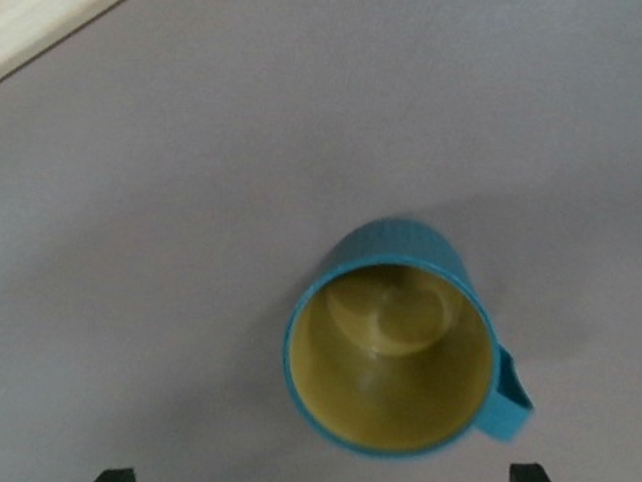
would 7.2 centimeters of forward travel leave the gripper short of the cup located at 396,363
yes
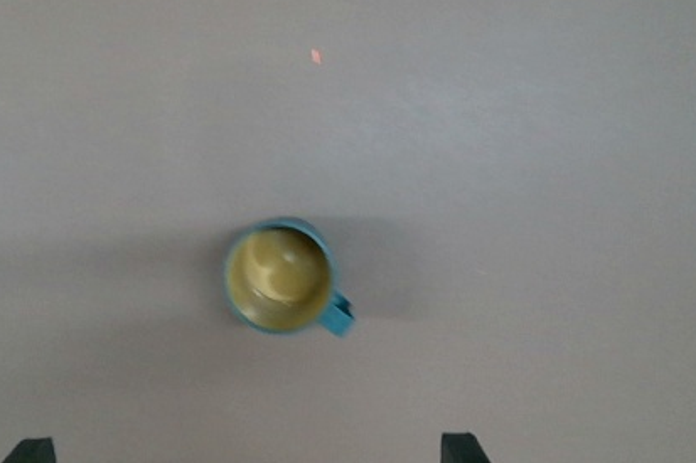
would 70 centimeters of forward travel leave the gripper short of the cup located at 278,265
no
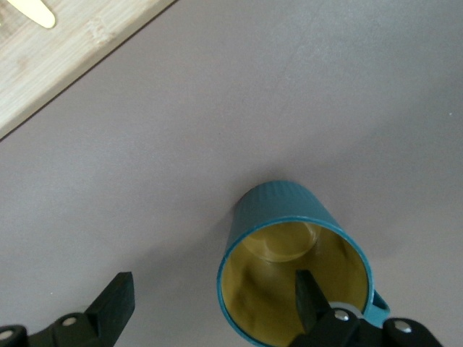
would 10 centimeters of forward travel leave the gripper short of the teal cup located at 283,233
no
